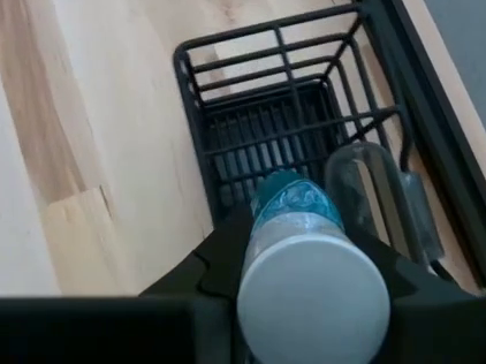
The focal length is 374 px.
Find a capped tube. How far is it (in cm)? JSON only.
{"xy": [309, 278], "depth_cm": 5.7}
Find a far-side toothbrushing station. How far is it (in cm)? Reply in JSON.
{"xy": [284, 112], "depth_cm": 19.2}
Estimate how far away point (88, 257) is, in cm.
19.4
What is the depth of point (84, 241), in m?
0.20
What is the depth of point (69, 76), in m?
0.20
